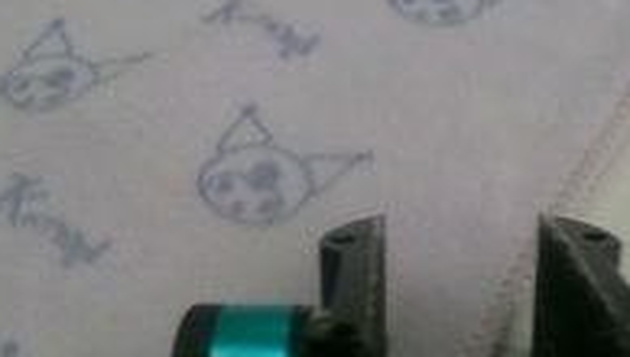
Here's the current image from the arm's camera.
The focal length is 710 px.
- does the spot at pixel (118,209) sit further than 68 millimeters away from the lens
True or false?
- True
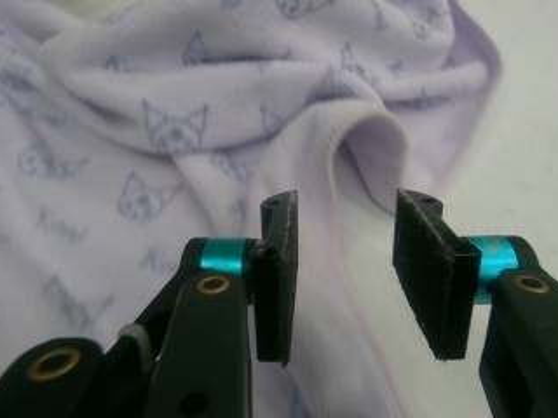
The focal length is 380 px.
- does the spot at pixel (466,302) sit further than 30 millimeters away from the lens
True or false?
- True
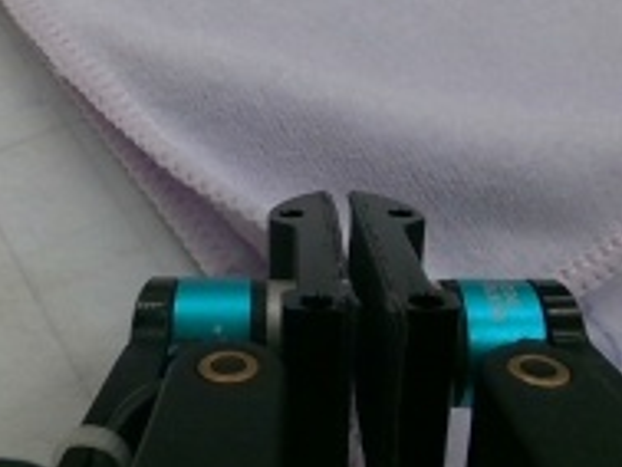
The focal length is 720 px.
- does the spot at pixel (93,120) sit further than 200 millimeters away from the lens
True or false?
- False
